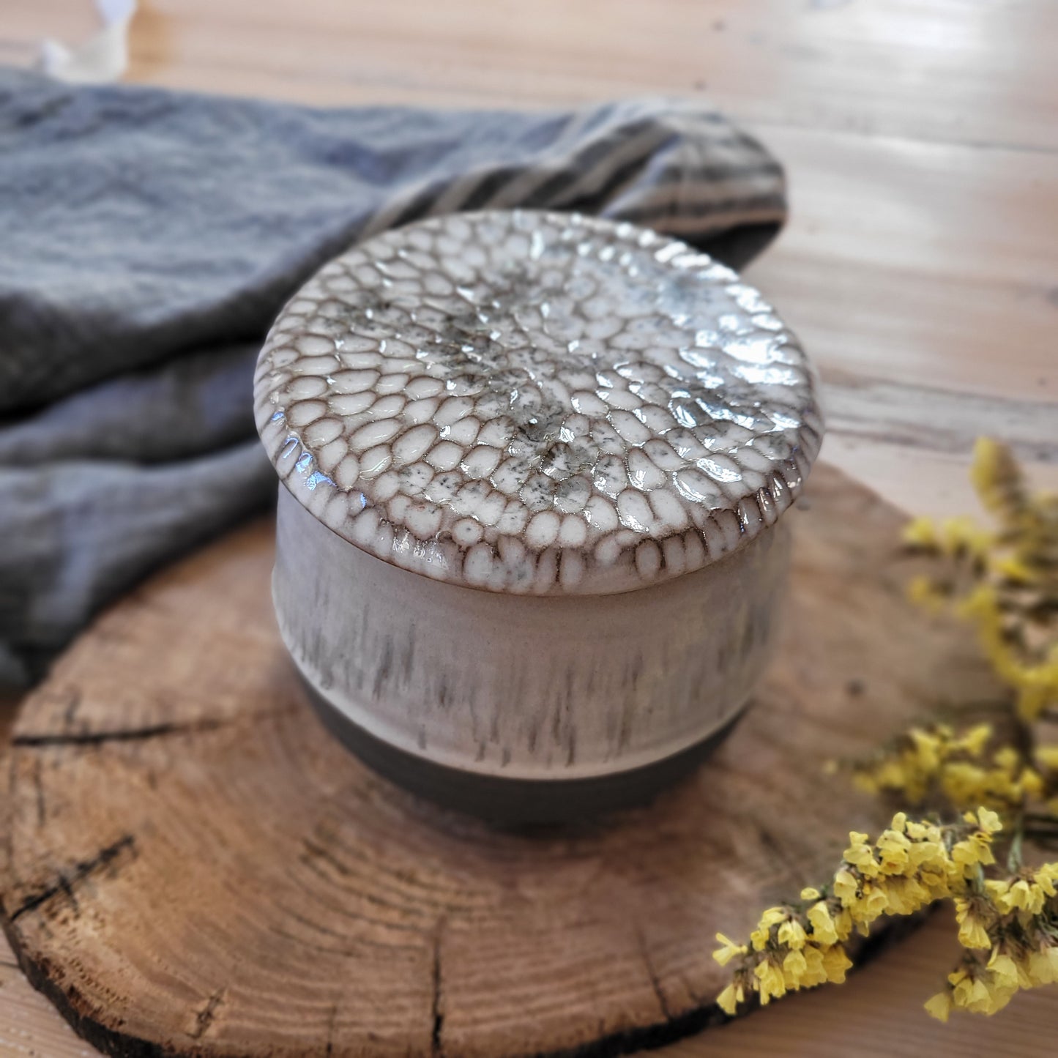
Measured from the camera, the ceramic butter dish at [530, 504] is 33.6 centimeters away.
By my estimate, the dark unglazed clay base at [514, 793] is 37.6 centimeters from the camera.
The depth of the spot at pixel [155, 535] is 46.6 centimeters.
